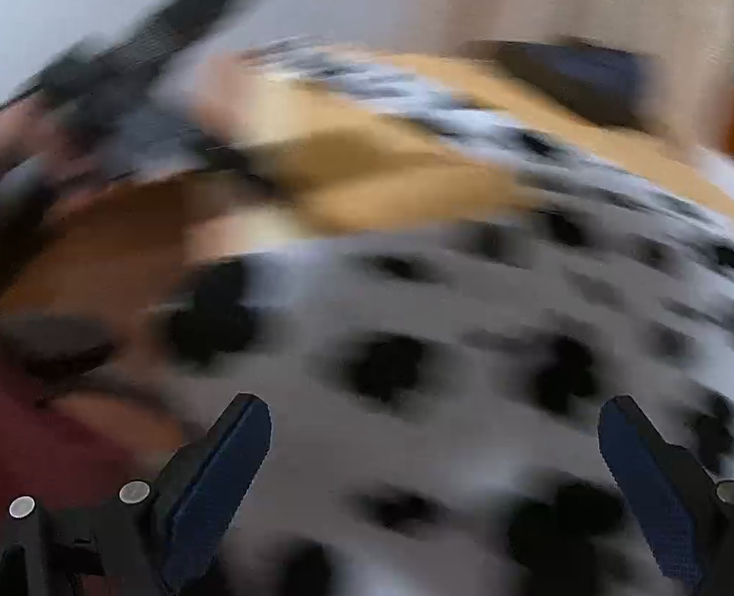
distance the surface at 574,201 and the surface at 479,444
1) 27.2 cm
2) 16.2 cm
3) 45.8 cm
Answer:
1) 27.2 cm
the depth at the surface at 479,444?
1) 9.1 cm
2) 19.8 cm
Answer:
2) 19.8 cm
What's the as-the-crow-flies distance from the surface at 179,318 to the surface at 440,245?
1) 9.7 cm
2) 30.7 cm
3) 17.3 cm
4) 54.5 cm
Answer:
3) 17.3 cm
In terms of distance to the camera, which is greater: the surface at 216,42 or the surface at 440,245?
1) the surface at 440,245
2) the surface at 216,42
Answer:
2) the surface at 216,42
